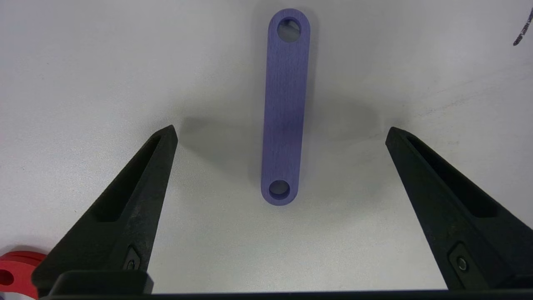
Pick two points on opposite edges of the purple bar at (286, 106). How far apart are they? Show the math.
True span ≈ 1.8 cm
Edge pixels: (264, 105), (304, 108)
Span in pixels = √((304 - 264)² + (108 - 105)²) = 40 px
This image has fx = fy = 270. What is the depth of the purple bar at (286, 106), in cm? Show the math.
Distance from the camera = focal length · true span / span in pixels = 270 · 1.8 / 40 = 12.2 cm
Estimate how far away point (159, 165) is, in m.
0.100
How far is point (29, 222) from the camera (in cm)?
14.2
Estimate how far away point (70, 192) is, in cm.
13.9
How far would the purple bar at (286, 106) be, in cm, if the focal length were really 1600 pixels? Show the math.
Distance from the camera = focal length · true span / span in pixels = 1600 · 1.8 / 40 = 72.0 cm
